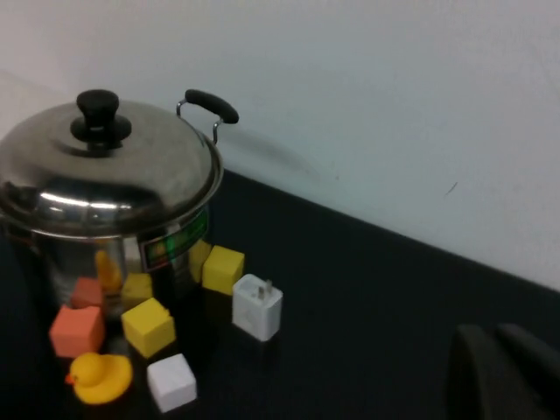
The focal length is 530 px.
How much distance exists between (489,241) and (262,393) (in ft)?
1.18

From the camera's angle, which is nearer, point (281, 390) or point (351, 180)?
point (281, 390)

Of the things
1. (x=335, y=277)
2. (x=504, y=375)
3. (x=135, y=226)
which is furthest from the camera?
(x=335, y=277)

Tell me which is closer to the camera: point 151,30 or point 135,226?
point 135,226

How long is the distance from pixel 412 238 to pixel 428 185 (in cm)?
8.5

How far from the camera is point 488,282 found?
26.34 inches

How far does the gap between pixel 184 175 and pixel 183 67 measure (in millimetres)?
332

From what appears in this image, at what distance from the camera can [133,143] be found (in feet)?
1.67

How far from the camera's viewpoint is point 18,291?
0.58 metres

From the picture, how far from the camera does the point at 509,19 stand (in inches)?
21.19

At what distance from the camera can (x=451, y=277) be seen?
66.9 centimetres

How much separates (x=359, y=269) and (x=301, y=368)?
17.4 centimetres

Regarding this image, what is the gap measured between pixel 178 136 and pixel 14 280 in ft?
0.81

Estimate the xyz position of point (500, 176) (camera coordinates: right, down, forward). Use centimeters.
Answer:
(26.1, -5.3, 62.6)

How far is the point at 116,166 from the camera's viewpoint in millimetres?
481

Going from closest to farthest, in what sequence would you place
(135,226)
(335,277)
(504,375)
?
(504,375) < (135,226) < (335,277)

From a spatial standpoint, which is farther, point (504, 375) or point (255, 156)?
point (255, 156)

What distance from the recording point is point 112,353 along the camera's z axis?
52.9 cm

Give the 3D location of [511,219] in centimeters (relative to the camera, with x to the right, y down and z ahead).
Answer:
(28.2, -0.3, 64.7)

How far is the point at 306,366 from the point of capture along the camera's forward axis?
0.54 m

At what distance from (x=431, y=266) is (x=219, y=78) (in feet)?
1.28

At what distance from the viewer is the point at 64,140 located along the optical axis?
49.5 cm

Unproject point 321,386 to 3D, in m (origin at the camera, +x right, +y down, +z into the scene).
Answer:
(0.042, 0.161, 0.520)
